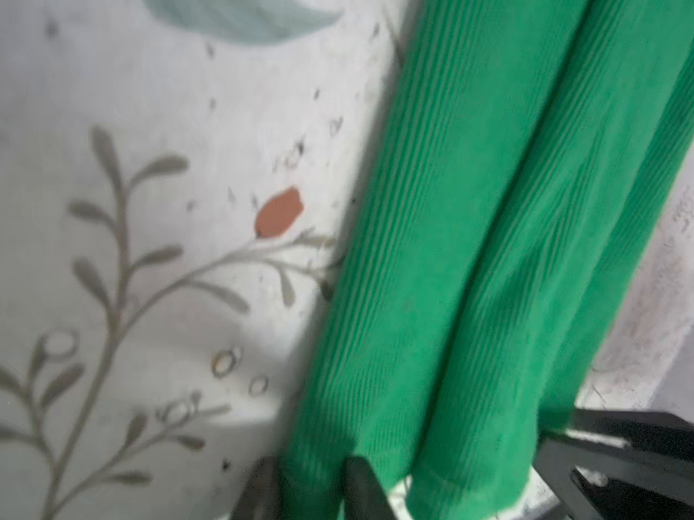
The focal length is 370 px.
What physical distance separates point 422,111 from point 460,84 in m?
0.011

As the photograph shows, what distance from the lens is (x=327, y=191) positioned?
0.076m

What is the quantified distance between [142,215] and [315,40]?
0.132 ft

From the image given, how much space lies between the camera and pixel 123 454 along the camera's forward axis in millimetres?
66

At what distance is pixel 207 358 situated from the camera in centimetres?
7.1

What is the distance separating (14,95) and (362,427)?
9.1 cm

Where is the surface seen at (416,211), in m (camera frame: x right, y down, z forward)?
(0.015, -0.010, 0.085)

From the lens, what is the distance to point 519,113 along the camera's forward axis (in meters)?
0.096

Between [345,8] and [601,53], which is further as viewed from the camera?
[601,53]

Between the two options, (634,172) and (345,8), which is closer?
(345,8)

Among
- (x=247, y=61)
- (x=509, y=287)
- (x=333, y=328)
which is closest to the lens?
(x=247, y=61)

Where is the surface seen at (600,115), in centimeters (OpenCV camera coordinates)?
(6.8, -3.6, 10.8)

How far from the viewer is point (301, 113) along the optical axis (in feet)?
0.223

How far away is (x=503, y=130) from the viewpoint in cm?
9.4

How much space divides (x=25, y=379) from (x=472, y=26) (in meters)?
0.100

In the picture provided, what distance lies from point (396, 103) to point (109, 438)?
8.1 centimetres

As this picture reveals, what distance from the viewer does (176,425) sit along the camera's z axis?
0.071 meters

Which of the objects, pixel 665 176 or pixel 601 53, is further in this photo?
pixel 665 176

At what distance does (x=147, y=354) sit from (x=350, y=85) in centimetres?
6.0

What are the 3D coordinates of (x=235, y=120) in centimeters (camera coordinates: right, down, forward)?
(-1.9, -2.2, 6.1)

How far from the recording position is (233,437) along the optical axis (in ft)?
0.268

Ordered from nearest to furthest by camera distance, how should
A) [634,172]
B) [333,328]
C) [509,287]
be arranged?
[333,328]
[509,287]
[634,172]

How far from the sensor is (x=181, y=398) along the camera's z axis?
70 millimetres
